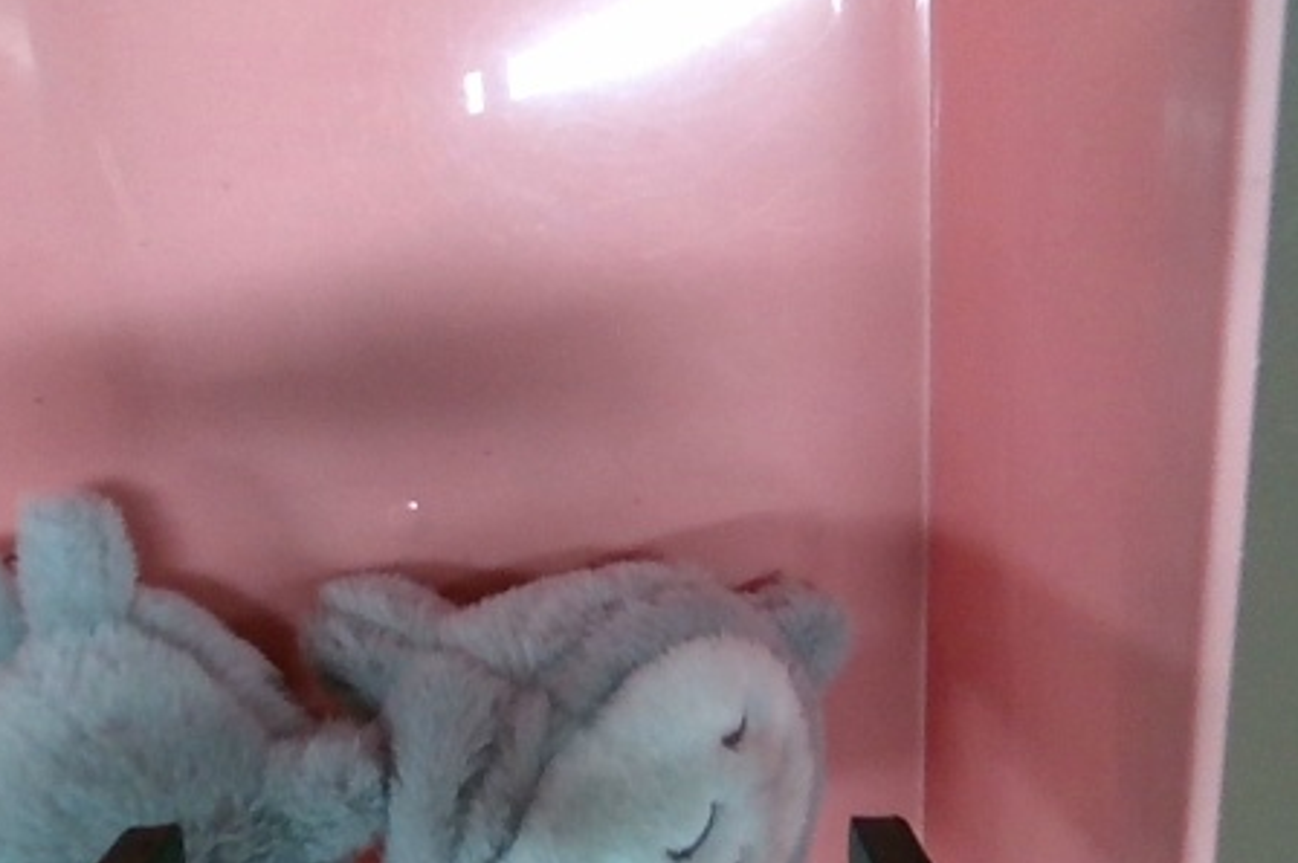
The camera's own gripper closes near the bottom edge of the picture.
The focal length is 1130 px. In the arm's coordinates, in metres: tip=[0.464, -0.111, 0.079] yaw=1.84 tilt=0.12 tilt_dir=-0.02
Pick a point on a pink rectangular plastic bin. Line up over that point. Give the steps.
Pink rectangular plastic bin: pixel (453, 154)
Spot straight below the gripper: (532, 750)
Gap right in the image: about -0.017 m
Gap up in the image: about 0.099 m
Image right, in the arm's axes = (cos(yaw), sin(yaw)) = (cos(1.84), sin(1.84)) = (-0.266, 0.964)
Image up, in the arm's axes = (-sin(yaw), cos(yaw)) = (-0.964, -0.266)
Move = gap right * image right + gap up * image up = -0.017 * (-0.266, 0.964) + 0.099 * (-0.964, -0.266) = (-0.091, -0.043) m
New position = tip + move = (0.464, -0.111) + (-0.091, -0.043) = (0.373, -0.154) m
Distance to move = sqrt((-0.091)^2 + (-0.043)^2) = 0.101 m
Lined up before the move (within 0.02 m)? 0.101 >= 0.02, so no
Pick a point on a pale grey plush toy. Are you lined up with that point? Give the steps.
Pale grey plush toy: pixel (606, 731)
Spot straight below the gripper: (532, 750)
Gap right in the image: about 0.012 m
Gap up in the image: about 0.003 m
Image right, in the arm's axes = (cos(yaw), sin(yaw)) = (cos(1.84), sin(1.84)) = (-0.266, 0.964)
Image up, in the arm's axes = (-sin(yaw), cos(yaw)) = (-0.964, -0.266)
Move = gap right * image right + gap up * image up = 0.012 * (-0.266, 0.964) + 0.003 * (-0.964, -0.266) = (-0.006, 0.011) m
New position = tip + move = (0.464, -0.111) + (-0.006, 0.011) = (0.458, -0.100) m
Distance to move = sqrt((-0.006)^2 + 0.011^2) = 0.013 m
Lined up (within 0.02 m)? 0.013 < 0.02, so yes
